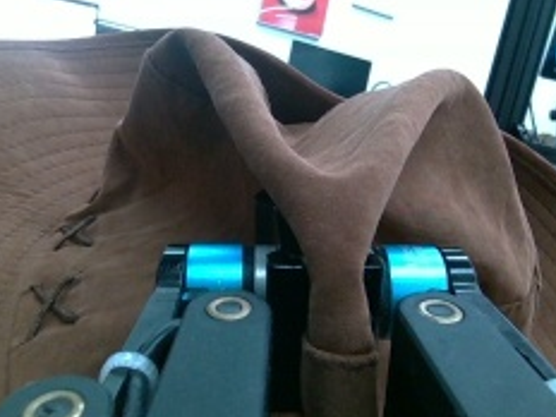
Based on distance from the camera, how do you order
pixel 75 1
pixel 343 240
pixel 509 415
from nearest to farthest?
pixel 509 415 < pixel 343 240 < pixel 75 1

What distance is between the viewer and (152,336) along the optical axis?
0.242ft

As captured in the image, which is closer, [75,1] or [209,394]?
[209,394]

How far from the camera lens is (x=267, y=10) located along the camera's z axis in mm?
3128

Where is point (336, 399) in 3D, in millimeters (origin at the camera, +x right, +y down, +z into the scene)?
(9, 29, 80)

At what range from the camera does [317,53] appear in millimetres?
3316

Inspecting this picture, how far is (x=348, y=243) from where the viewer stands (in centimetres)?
8.3

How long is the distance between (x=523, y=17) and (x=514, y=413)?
136.1 centimetres

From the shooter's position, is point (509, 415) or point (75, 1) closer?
point (509, 415)

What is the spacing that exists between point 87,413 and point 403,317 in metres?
0.04

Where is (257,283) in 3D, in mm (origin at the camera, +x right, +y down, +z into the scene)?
(-3, 13, 87)

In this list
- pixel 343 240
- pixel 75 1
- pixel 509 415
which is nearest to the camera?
pixel 509 415

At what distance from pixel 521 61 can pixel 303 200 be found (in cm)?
132.3

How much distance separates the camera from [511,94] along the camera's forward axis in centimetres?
125.8

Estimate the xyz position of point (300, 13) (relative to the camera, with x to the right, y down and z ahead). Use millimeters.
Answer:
(138, -1212, 3229)

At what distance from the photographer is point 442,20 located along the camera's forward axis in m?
3.70

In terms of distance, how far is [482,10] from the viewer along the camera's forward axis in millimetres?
3826

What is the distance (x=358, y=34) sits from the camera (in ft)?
11.30

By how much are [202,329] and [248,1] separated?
319.8 centimetres

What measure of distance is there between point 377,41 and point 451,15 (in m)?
0.64

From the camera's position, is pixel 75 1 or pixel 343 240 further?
pixel 75 1

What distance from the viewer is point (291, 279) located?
0.09 meters
